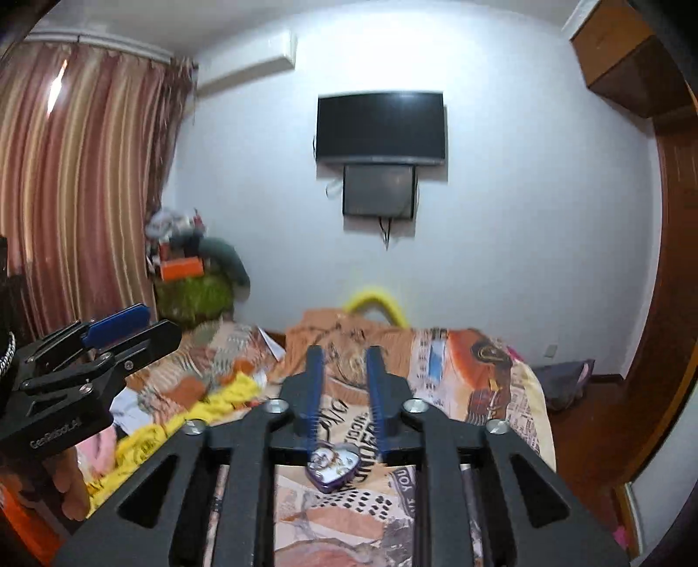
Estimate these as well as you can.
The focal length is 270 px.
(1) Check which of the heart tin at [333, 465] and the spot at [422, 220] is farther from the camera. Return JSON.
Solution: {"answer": "spot at [422, 220]"}
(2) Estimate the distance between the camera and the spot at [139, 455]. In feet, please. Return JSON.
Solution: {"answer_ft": 1.4}
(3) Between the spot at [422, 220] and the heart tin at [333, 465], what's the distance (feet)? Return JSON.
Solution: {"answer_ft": 4.3}
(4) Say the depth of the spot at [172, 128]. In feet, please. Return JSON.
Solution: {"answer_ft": 5.2}
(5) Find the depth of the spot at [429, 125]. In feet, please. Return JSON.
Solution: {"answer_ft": 3.9}
